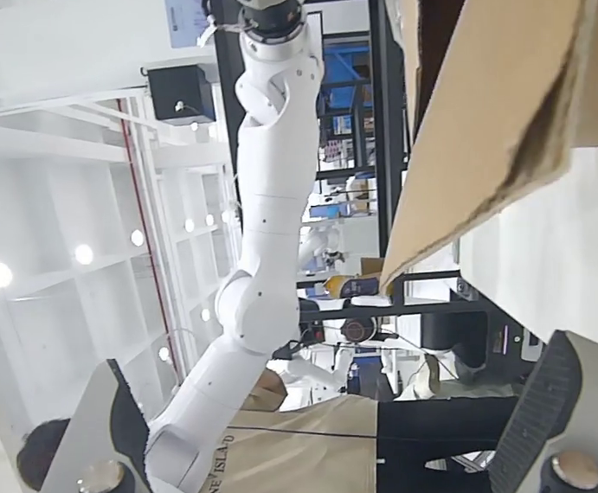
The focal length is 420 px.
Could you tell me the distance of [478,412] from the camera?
3.127 feet

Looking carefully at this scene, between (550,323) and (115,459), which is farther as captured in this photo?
(550,323)

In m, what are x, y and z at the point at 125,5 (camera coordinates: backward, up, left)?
(-3.623, 1.833, 1.346)

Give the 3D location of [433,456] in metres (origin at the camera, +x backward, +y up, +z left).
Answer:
(-0.912, -0.512, -0.314)

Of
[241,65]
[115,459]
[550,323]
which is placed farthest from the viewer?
[241,65]

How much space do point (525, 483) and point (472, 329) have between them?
5.356 ft

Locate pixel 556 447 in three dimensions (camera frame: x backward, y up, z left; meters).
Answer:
(-0.070, -0.039, -0.049)

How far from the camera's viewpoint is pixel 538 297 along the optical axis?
45.7cm

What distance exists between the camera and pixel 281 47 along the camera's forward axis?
0.50 meters

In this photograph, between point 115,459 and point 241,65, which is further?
point 241,65

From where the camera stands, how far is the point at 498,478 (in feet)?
0.28

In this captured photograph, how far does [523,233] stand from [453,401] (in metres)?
0.66

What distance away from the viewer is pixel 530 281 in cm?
47.6

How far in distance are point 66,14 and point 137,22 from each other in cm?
54.5

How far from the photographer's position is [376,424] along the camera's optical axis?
0.97m

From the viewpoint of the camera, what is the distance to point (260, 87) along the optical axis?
529 millimetres

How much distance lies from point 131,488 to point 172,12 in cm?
406.2

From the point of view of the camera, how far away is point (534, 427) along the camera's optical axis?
0.08 meters

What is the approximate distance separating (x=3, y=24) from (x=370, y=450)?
4.29 meters

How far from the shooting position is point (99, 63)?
3.70 m

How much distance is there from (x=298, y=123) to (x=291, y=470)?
753mm

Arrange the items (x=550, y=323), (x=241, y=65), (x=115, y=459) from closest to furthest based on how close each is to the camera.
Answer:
(x=115, y=459) < (x=550, y=323) < (x=241, y=65)
